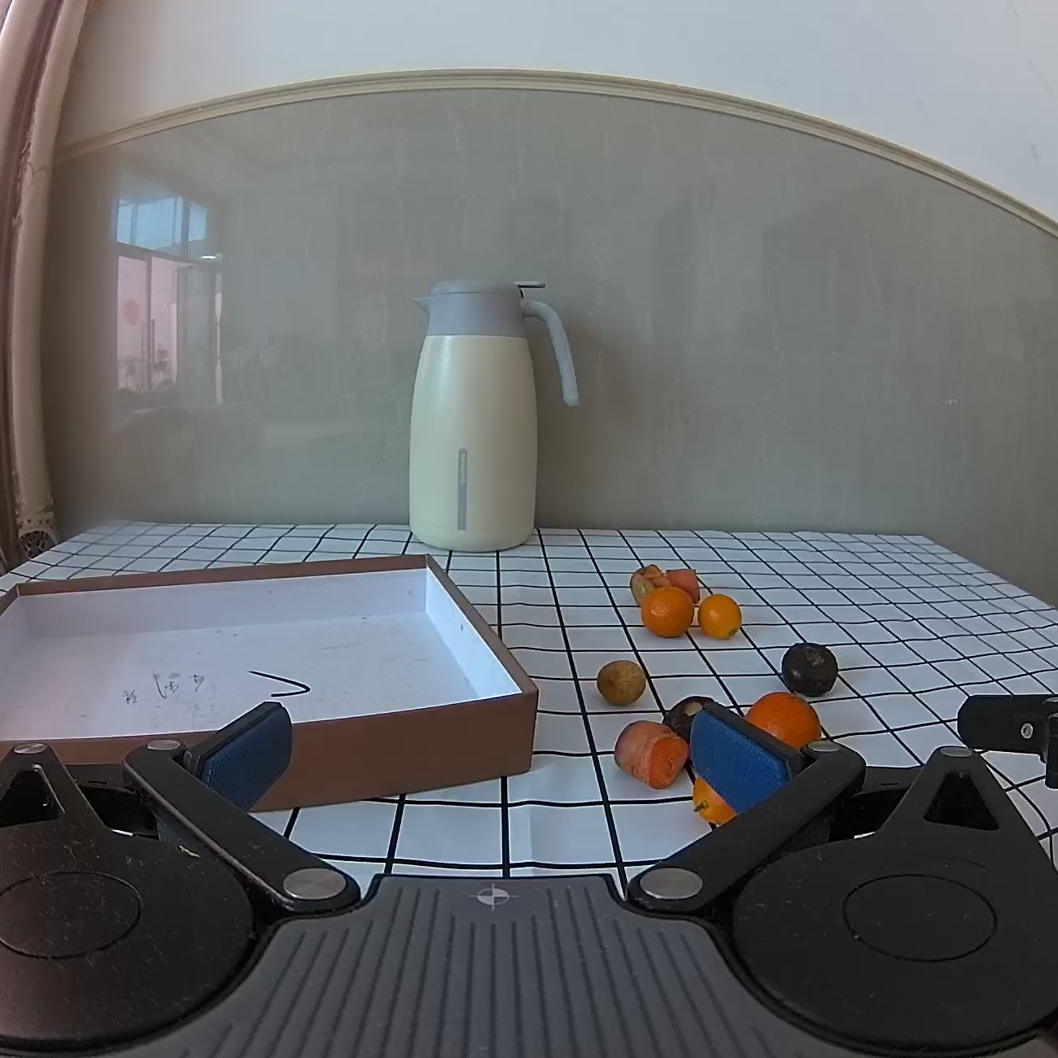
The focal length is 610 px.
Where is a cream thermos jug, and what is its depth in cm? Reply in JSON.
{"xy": [474, 446], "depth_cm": 58.7}
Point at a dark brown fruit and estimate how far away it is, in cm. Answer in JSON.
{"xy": [808, 670], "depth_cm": 35.0}
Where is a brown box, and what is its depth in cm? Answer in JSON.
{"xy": [320, 630], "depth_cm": 43.0}
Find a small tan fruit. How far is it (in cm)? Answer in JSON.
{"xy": [622, 681], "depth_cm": 34.5}
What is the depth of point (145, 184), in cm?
59.7
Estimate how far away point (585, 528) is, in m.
0.740
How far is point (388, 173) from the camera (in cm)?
61.1
